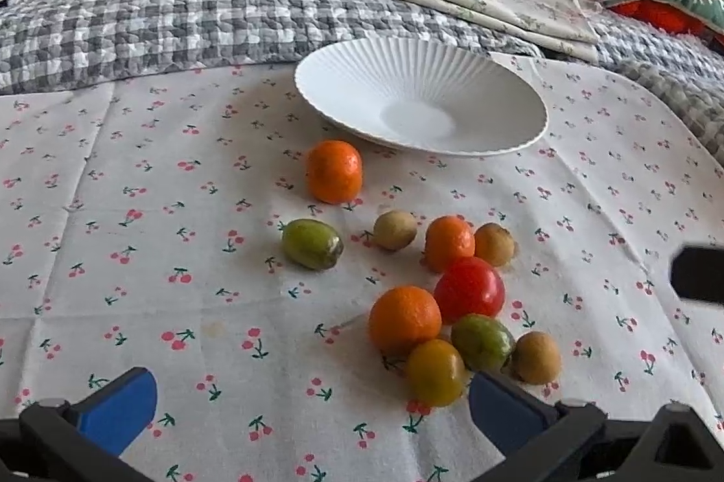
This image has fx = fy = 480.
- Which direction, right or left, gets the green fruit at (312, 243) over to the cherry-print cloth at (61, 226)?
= left
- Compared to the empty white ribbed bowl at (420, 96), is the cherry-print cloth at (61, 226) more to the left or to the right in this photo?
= left
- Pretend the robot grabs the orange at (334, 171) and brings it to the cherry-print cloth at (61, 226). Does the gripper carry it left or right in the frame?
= left
